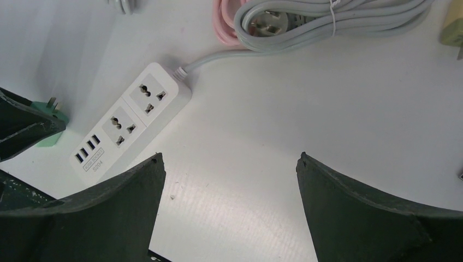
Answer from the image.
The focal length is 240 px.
In this shot, the vertical image direction of the yellow plug seen at (452,31) with respect to the white power strip is up.
Horizontal move in the image needed to bring the green plug seen at (50,140) to the yellow plug seen at (452,31): right.
With respect to the green plug seen at (50,140), the white power strip is positioned to the right in the frame.
the yellow plug seen at (452,31) is the destination; in depth from the camera, the green plug seen at (50,140) goes closer
The way the green plug seen at (50,140) must go, vertically in the frame, to land at the yellow plug seen at (452,31) is up.
